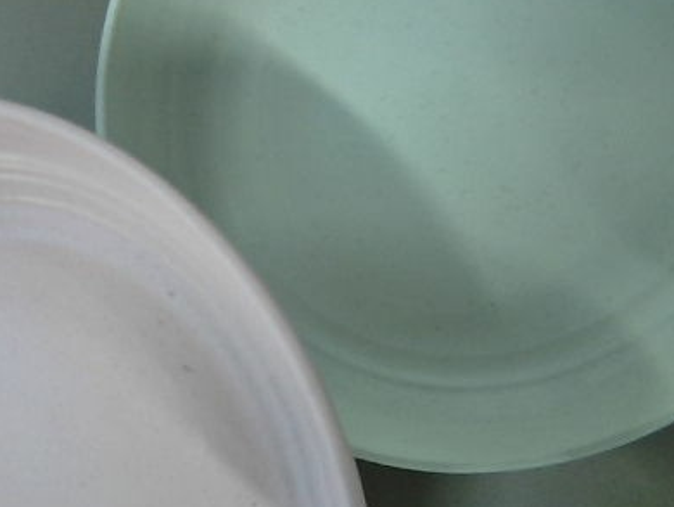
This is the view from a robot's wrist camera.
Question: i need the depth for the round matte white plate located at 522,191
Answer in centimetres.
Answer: 21.9 centimetres

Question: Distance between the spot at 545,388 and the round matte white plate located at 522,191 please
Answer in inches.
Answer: 2.1 inches

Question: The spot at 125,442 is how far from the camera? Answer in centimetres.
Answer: 19.1 centimetres

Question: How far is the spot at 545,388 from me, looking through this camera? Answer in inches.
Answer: 8.2 inches

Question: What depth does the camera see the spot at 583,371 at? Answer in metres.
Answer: 0.207 metres

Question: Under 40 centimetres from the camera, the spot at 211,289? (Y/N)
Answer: Y

